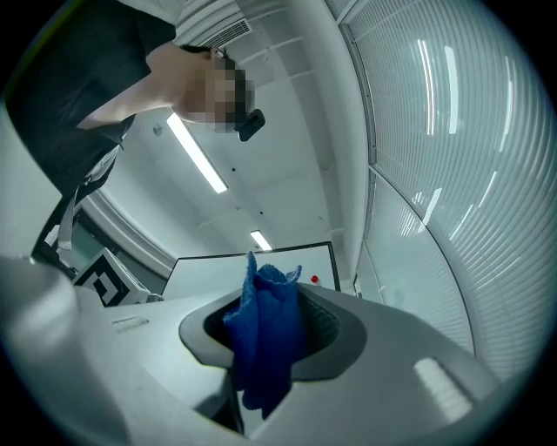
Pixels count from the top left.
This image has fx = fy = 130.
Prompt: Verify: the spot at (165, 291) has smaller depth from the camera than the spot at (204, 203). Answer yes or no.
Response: yes

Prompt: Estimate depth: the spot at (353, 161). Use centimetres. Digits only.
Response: 131

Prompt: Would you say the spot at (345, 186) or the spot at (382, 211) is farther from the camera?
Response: spot at (345, 186)

